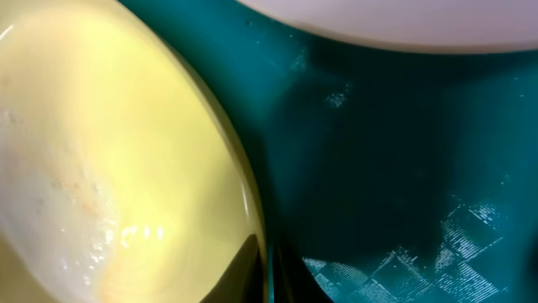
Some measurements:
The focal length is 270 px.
How far is the yellow plate at (129, 215) from where the fingertips are? Reply in plain English.
About 62 millimetres from the yellow plate at (129, 215).
Estimate the camera's range to the teal tray at (389, 135). Reply in plain English.
It's roughly 81 millimetres from the lens.
How much should the claw move across and up or down to aim at the teal tray at (389, 135)? Reply in plain English.
Move the gripper 37 millimetres right and 42 millimetres up.
